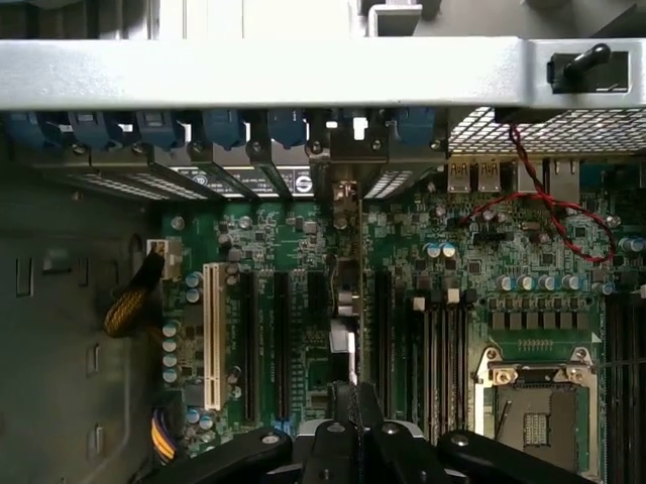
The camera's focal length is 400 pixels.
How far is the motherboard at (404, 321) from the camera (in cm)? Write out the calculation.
True span ~ 27.5 cm
Endpoints: (165, 320), (606, 323)
Span in pixels = sqrt((606 - 165)**2 + (323 - 320)**2) = 441 px
Distance = focal length * true span / span in pixels = 400 * 27.5 / 441 = 24.9 cm
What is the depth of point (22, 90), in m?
0.09
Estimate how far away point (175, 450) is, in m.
0.20
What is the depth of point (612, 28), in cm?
24.1
